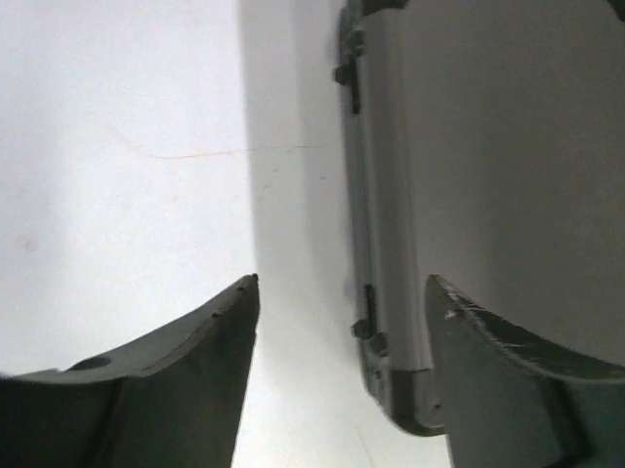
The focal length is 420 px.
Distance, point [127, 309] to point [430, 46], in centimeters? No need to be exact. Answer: Approx. 29 cm
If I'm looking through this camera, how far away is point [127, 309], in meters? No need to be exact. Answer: Approx. 0.33 m
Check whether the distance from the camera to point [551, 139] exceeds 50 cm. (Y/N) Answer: N
